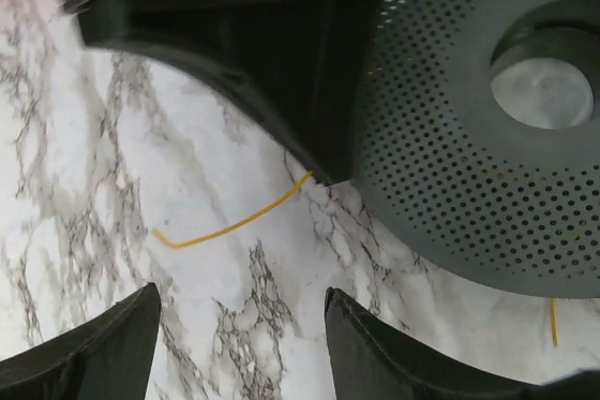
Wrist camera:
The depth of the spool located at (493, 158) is 7 in.
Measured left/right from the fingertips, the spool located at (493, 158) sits 4 in right.
